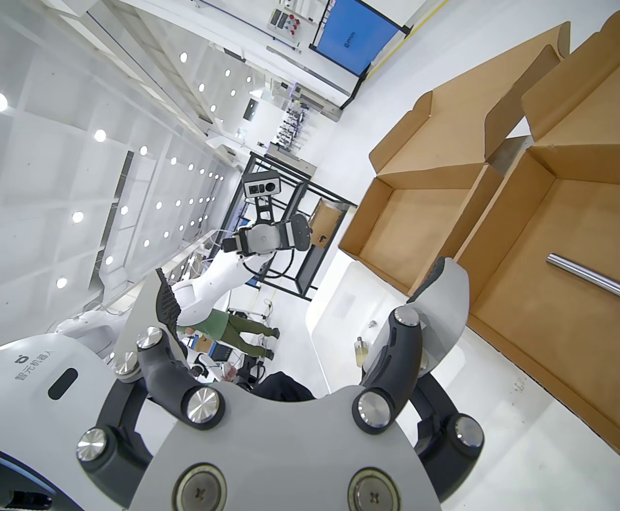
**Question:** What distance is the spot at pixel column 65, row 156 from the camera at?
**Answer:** The camera is 300cm from the spot at pixel column 65, row 156.

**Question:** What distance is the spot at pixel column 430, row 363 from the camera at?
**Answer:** The camera is 7cm from the spot at pixel column 430, row 363.

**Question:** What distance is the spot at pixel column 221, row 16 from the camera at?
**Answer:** The camera is 314cm from the spot at pixel column 221, row 16.

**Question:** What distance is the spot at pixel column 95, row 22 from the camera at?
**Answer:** The camera is 252cm from the spot at pixel column 95, row 22.

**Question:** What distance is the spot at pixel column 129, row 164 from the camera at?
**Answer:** The camera is 411cm from the spot at pixel column 129, row 164.

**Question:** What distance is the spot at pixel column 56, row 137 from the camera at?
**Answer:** The camera is 281cm from the spot at pixel column 56, row 137.

